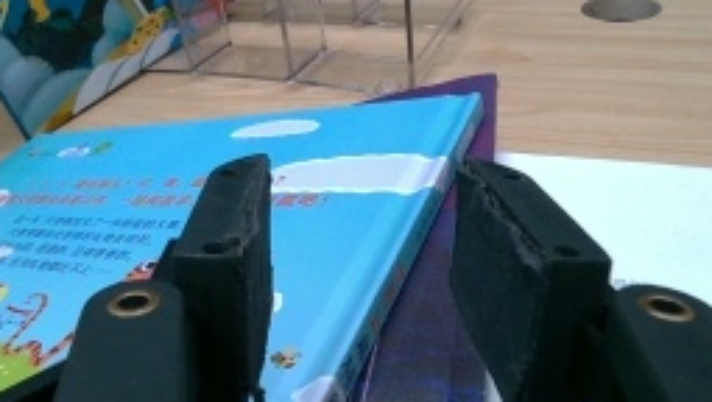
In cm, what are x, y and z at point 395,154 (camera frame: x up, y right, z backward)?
(1.5, 1.3, -20.2)

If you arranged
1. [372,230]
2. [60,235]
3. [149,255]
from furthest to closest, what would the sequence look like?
[60,235]
[149,255]
[372,230]

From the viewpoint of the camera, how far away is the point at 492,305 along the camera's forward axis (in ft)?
0.295

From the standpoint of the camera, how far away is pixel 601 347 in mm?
74

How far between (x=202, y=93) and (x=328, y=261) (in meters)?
0.260

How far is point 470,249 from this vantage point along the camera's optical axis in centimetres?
9.8

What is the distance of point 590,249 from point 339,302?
82 mm

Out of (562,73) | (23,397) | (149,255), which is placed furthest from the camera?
(562,73)

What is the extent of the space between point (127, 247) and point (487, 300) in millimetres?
151

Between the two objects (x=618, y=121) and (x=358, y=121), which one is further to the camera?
(x=618, y=121)

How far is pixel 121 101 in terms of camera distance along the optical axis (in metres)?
0.396

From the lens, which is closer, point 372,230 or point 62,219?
point 372,230

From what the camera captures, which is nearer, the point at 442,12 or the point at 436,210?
the point at 436,210

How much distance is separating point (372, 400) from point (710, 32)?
0.350m

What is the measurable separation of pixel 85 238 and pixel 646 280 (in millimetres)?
187

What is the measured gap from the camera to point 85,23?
38.6 cm

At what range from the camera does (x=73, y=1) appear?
0.377 m

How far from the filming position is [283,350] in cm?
14.1

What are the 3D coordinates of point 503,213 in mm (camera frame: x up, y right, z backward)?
(-2, 21, -88)

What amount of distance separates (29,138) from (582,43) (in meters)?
0.350

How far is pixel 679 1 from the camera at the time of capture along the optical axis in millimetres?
419

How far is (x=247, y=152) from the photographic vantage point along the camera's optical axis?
0.790 ft

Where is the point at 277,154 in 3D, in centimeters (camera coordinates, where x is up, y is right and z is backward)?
(1.8, -3.0, -22.9)
